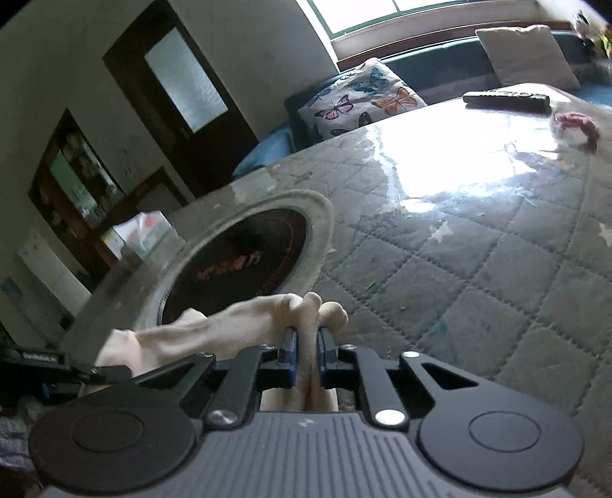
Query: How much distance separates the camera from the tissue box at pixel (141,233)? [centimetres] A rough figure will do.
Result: Somewhere near 58 centimetres.
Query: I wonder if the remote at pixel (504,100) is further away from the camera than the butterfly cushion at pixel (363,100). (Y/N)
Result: N
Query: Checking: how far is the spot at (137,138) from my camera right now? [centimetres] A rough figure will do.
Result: It's roughly 211 centimetres from the lens.
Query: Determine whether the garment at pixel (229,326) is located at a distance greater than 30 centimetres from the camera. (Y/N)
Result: N
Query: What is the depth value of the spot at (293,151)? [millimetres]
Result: It's 1598 millimetres away.
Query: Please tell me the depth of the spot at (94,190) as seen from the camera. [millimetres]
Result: 2687 millimetres from the camera.
